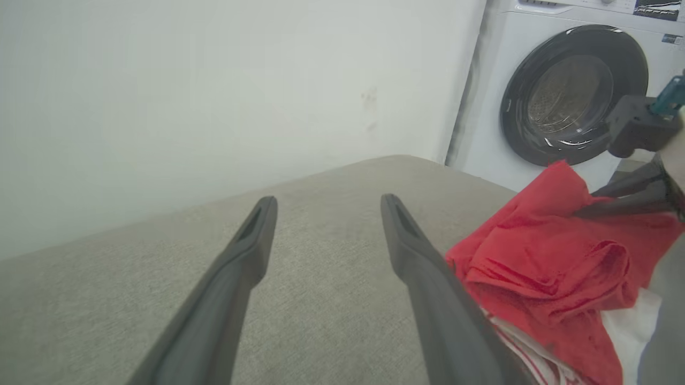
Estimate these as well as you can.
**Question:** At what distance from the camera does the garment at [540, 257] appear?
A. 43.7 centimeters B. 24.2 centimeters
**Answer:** B

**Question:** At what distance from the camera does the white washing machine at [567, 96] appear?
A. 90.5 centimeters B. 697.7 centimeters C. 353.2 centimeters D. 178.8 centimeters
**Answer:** A

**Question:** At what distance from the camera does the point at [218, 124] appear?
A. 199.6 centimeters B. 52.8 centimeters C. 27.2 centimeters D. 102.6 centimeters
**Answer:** B

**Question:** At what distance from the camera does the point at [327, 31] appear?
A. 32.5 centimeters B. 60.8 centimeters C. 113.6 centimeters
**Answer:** B

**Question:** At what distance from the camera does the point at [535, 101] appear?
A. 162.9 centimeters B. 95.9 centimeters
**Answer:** B

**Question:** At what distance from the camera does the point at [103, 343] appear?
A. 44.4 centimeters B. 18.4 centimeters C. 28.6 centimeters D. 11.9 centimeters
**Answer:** B

